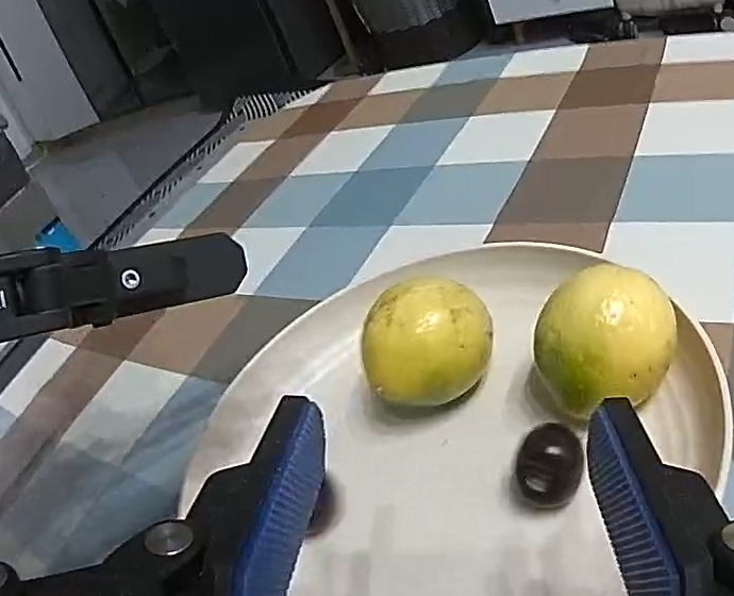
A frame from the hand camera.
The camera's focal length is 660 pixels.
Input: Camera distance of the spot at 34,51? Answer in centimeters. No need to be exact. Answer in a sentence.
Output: The camera is separated from the spot at 34,51 by 276 cm.
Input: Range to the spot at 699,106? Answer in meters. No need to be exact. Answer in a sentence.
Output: Looking through the camera, the spot at 699,106 is about 0.35 m away.
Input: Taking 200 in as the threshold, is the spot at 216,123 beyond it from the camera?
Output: No.
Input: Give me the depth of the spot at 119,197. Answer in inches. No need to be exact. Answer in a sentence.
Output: The spot at 119,197 has a depth from the camera of 88 in.
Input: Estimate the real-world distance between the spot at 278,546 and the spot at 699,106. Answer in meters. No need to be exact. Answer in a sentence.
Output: The actual distance between the spot at 278,546 and the spot at 699,106 is close to 0.37 m.
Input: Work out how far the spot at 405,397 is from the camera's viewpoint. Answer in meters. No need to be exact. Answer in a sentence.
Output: From the viewpoint of this photo, the spot at 405,397 is 0.24 m away.
